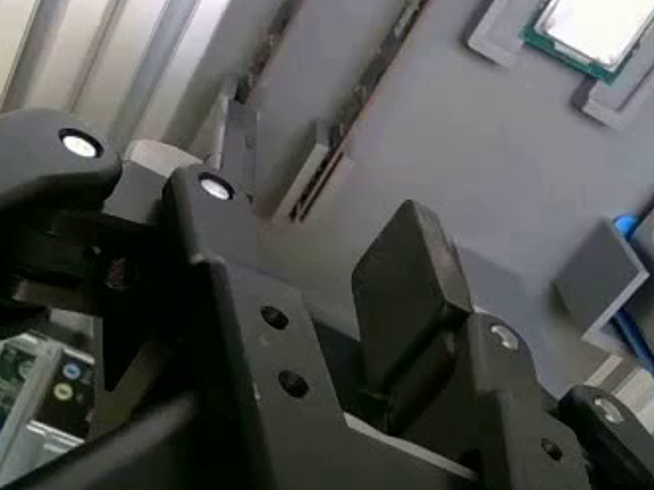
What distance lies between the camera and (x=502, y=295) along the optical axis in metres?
0.313

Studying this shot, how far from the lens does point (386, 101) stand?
0.899ft

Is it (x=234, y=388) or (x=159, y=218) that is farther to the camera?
(x=159, y=218)

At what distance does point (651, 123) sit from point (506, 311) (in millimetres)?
91

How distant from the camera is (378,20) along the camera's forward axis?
0.259m

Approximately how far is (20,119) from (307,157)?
16.7 cm

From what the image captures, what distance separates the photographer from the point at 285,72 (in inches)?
10.53

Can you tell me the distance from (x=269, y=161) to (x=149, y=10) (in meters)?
0.067

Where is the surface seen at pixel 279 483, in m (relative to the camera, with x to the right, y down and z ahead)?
(-0.004, 0.020, 0.068)

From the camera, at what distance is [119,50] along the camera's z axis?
26.8 centimetres

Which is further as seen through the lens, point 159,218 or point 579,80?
point 579,80

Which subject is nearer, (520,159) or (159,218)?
(159,218)

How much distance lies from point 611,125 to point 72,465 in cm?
24.1

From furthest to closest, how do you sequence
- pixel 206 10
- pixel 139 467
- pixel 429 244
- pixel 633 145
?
pixel 633 145 → pixel 206 10 → pixel 429 244 → pixel 139 467

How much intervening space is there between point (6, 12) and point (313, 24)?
10.6 cm

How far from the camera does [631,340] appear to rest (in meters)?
0.278

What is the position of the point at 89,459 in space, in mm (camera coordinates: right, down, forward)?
(-21, 19, 70)

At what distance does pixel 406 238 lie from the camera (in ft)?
0.496

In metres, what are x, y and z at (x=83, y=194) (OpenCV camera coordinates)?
(-0.033, -0.007, 0.104)

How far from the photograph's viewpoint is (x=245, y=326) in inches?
3.34

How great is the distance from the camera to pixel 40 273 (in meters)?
0.100

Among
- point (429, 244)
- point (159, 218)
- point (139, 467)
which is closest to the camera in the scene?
point (139, 467)
